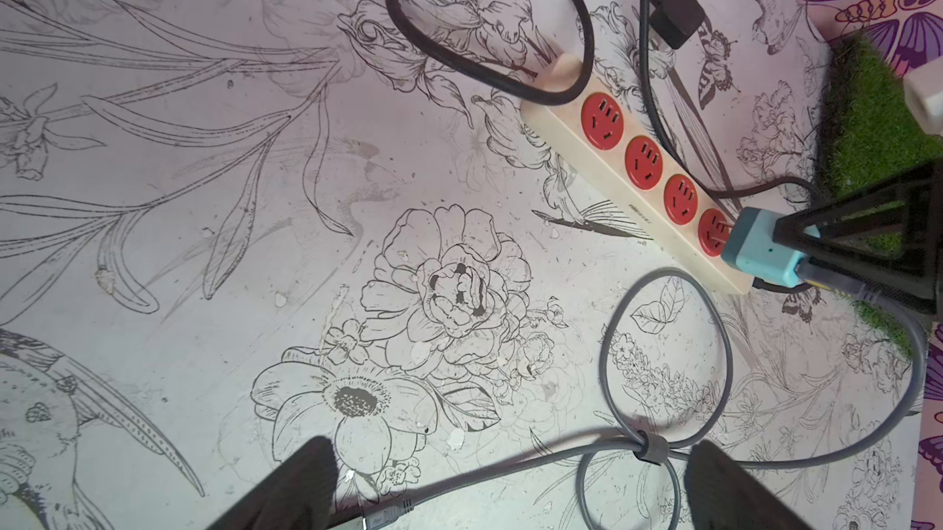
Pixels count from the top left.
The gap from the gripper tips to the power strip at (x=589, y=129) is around 21cm.
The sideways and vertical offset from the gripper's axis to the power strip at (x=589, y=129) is 5cm right and 4cm up.
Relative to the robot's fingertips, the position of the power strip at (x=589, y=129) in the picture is higher.
